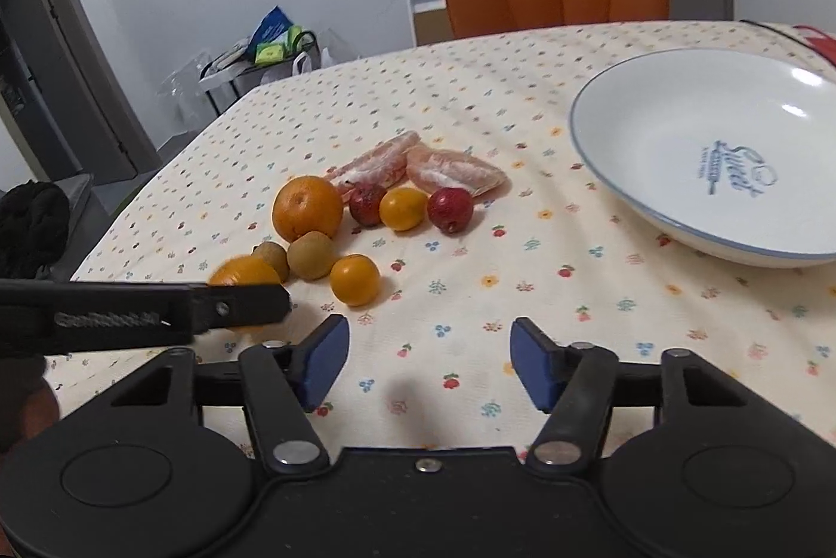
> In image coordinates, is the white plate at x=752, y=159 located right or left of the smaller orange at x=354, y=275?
Right
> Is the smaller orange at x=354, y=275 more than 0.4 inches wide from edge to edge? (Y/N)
Y
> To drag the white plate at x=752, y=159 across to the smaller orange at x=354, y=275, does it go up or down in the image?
Down
